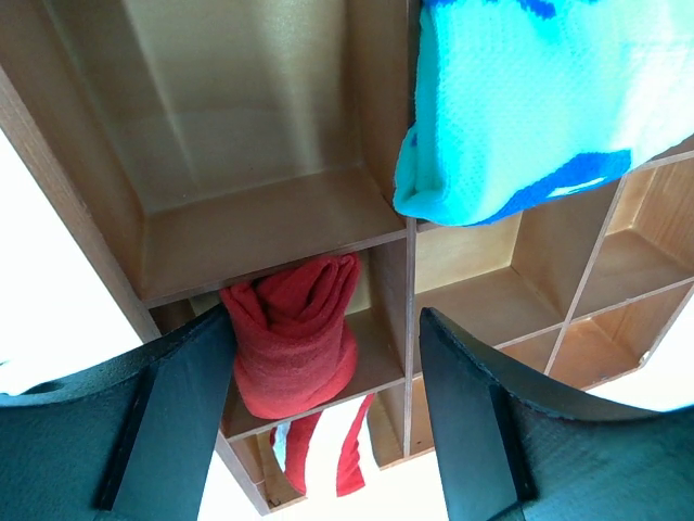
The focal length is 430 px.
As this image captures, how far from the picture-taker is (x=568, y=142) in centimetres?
9.5

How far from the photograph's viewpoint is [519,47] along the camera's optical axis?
8.6cm

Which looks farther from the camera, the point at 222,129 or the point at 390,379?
the point at 390,379

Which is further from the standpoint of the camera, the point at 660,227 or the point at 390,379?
the point at 660,227

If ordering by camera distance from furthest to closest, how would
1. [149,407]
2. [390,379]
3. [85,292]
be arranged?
[390,379]
[85,292]
[149,407]

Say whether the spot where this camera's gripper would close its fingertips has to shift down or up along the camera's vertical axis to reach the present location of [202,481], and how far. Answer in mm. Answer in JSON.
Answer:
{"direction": "down", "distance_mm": 41}

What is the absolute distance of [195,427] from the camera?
0.108 m

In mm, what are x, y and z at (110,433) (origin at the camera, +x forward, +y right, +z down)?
(69, -39, 28)

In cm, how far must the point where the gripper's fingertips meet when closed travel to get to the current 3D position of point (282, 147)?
6.2

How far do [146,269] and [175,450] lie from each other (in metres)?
0.057

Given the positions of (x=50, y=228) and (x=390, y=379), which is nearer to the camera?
(x=50, y=228)

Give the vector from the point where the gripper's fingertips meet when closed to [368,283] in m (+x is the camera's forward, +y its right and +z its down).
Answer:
(0.060, 0.017, -0.008)

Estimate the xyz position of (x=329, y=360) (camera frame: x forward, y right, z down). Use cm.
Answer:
(15.6, -0.6, 3.6)

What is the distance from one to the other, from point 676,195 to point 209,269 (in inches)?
9.34

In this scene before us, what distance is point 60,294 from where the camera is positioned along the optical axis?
16.2 centimetres

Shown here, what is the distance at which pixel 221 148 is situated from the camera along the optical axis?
0.145 metres

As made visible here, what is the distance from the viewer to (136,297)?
0.117m

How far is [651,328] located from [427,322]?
0.666ft

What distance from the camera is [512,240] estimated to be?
0.224m

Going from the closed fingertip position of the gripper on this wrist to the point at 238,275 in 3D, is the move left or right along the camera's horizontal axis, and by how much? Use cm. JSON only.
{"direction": "left", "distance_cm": 2.6}

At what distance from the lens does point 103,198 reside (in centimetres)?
11.2

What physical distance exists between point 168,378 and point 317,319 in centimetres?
5.6

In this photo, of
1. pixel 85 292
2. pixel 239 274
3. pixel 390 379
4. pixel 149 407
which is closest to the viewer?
pixel 149 407

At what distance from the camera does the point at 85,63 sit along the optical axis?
0.386 feet

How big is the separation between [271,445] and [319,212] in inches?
6.12

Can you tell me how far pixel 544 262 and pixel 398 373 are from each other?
9.1 cm

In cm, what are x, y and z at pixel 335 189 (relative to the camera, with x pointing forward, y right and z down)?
(15.4, -0.4, -2.7)
